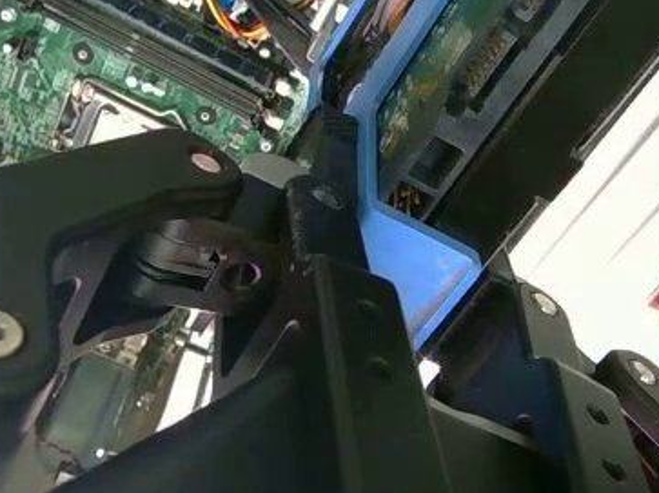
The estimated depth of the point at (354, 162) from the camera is 13.5 cm.
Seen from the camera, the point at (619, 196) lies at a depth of 44.9 cm.
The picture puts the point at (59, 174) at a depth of 9.4 cm.
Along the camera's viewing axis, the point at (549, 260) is 47.8 cm out.
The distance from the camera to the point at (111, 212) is 9.3 cm.
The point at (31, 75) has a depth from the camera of 41.3 cm.
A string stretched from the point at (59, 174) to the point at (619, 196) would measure 41.8 cm.
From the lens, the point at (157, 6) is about 37.7 cm away.
